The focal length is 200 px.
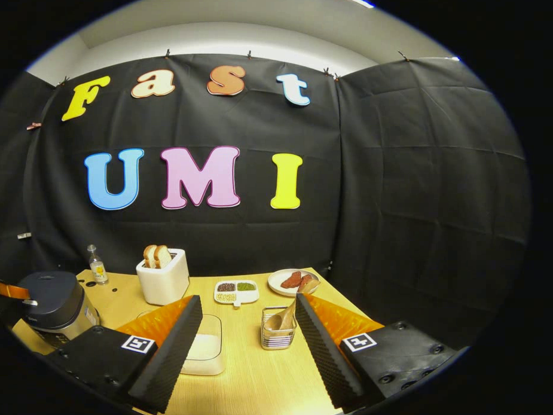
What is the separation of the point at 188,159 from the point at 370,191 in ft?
3.105

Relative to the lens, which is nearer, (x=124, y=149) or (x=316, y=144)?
(x=124, y=149)

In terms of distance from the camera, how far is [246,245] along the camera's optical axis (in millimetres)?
929

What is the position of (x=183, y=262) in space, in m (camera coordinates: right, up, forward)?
(-0.336, -0.230, 0.626)

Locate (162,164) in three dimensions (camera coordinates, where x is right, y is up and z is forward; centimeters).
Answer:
(-50.9, 23.0, 74.5)

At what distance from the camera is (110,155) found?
62.4cm

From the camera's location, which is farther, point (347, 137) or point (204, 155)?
point (347, 137)

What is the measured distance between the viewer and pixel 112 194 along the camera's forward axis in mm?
648

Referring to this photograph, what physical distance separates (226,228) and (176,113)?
2.295ft

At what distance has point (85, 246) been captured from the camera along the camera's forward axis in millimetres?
580

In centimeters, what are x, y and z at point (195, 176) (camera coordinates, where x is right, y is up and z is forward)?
(-36.3, 16.2, 81.4)

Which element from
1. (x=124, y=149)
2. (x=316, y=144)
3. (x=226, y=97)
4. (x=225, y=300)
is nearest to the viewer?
(x=225, y=300)

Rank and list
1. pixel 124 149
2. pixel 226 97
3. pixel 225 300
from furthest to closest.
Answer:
pixel 226 97
pixel 124 149
pixel 225 300

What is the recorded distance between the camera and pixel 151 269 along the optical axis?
0.465 metres

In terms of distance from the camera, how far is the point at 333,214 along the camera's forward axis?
114.0cm

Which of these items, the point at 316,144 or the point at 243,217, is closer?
the point at 243,217

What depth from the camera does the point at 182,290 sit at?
561 millimetres

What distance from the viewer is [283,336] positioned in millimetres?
342

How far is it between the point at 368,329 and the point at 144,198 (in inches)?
36.17

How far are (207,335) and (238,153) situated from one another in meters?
0.846

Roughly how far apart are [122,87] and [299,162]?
1.138 meters

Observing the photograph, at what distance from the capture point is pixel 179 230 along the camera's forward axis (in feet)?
2.620

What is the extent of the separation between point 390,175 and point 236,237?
86.5 centimetres
